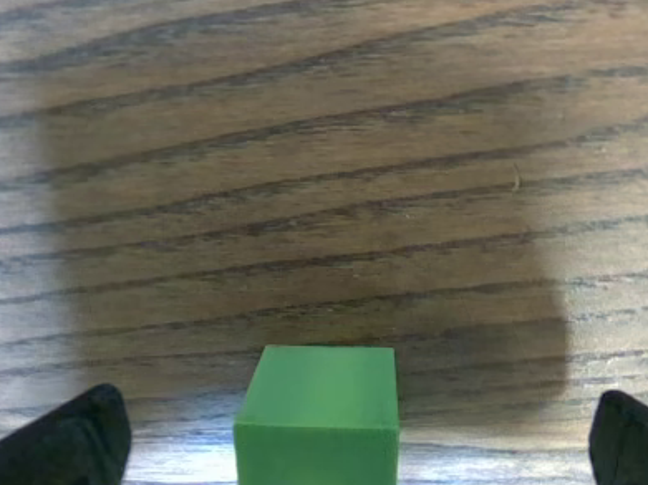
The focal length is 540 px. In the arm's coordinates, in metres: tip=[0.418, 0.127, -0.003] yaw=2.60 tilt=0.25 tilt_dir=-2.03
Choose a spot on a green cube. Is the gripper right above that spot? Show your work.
Green cube: pixel (317, 437)
Where the gripper would land: (352, 420)
Gap right in the image: about -0.005 m
Gap up in the image: about 0.005 m, after correcting for the viewing angle (in raw pixels, the point is below the landing spot)
Image right, in the arm's axes = (cos(yaw), sin(yaw)) = (cos(2.60), sin(2.60)) = (-0.857, 0.516)
Image up, in the arm's axes = (-sin(yaw), cos(yaw)) = (-0.516, -0.857)
Move = gap right * image right + gap up * image up = -0.005 * (-0.857, 0.516) + 0.005 * (-0.516, -0.857) = (0.002, -0.007) m
Target = tip + move = (0.418, 0.127) + (0.002, -0.007) = (0.420, 0.120) m
Distance to move = sqrt(0.002^2 + (-0.007)^2) = 0.007 m
Lined up (within 0.02 m)? 0.007 < 0.02, so yes
